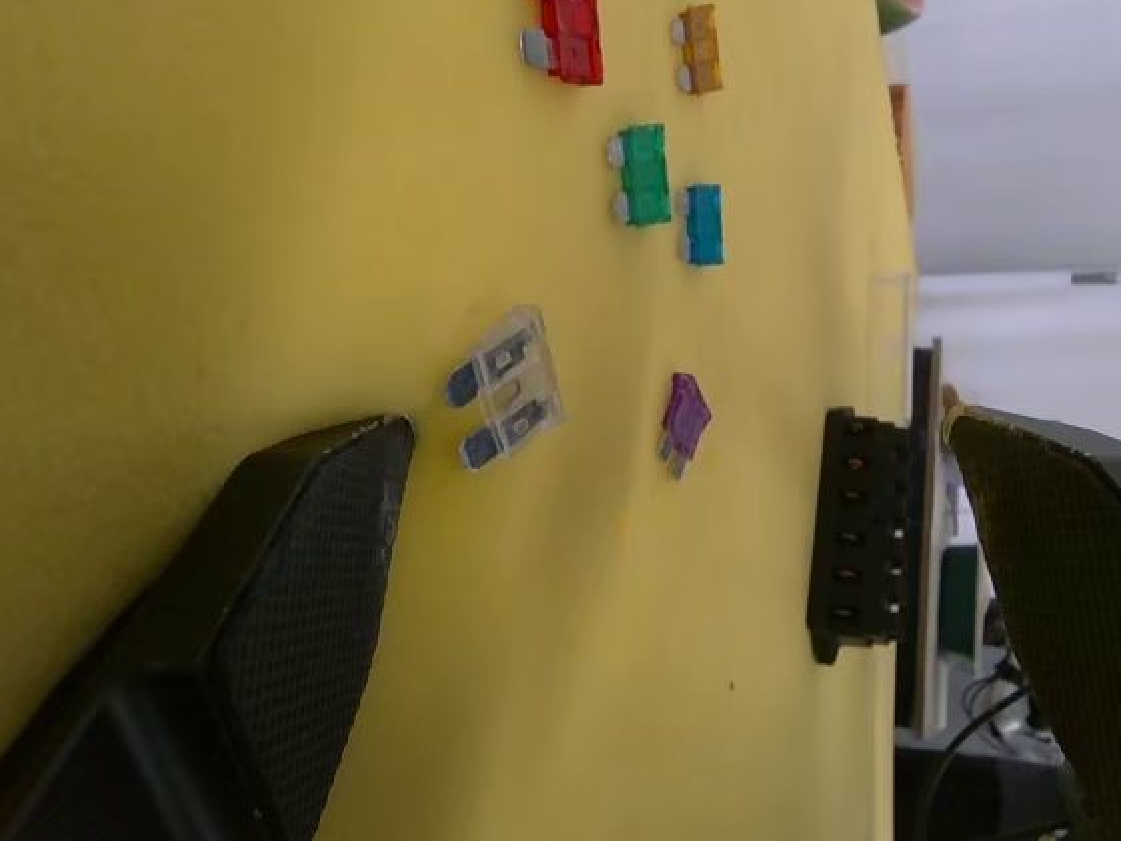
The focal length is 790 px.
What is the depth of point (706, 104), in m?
0.199
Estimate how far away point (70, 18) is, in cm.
6.1
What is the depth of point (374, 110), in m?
0.092
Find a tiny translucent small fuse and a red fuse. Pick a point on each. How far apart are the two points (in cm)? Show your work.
Tiny translucent small fuse: pixel (508, 372), depth ≈ 11.1 cm
Red fuse: pixel (564, 48), depth ≈ 12.5 cm
Difference across the image ≈ 5.2 cm
Depth difference = 12.5 − 11.1 = 1.4 cm
Straight-line distance = √(difference across the image² + depth difference²) = √(5.2² + 1.4²) = 5.4 cm
